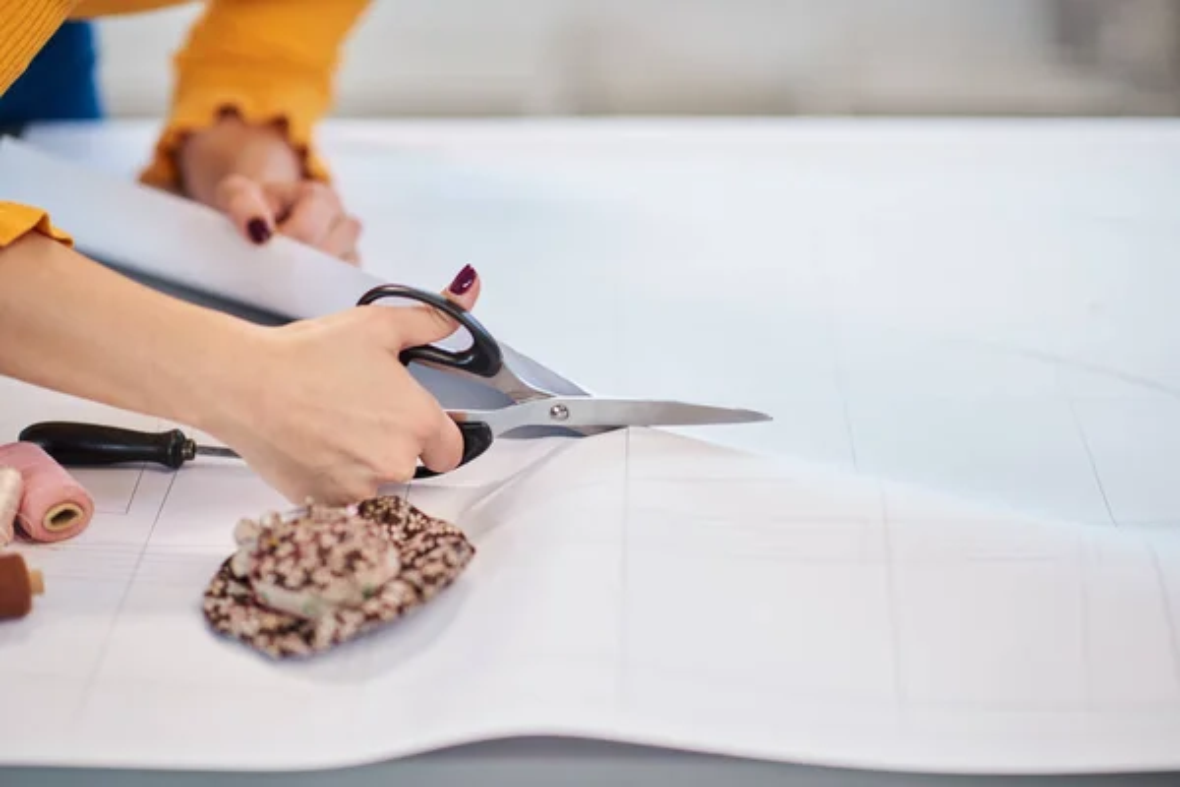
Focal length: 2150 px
<question>From the camera, how far is the silver scissors blade at pixel (606, 412), in centimeters? Roughly is fine. Digits only.</question>
<answer>116</answer>
<question>How much length does the silver scissors blade at pixel (606, 412) have, in centimeters? Roughly is fine. Digits only.</question>
<answer>17</answer>
